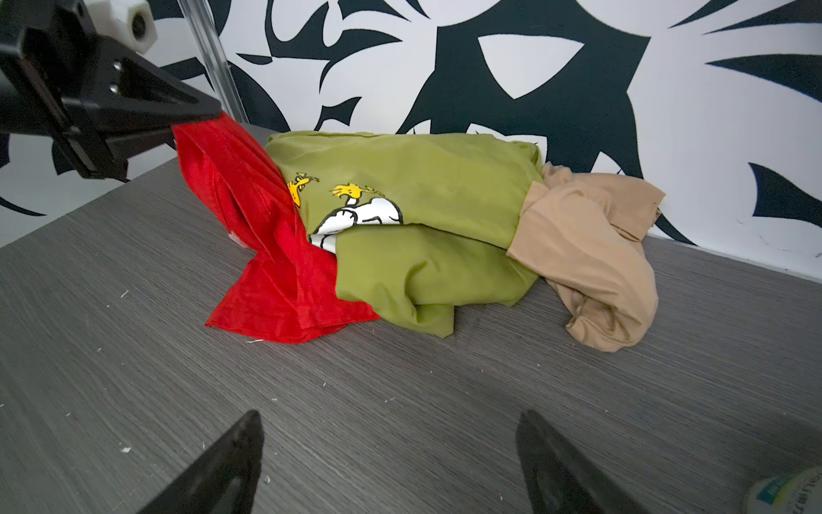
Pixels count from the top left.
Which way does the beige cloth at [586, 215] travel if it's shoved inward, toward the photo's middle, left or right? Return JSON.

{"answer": "left"}

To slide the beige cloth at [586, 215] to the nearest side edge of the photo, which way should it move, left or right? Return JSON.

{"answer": "right"}

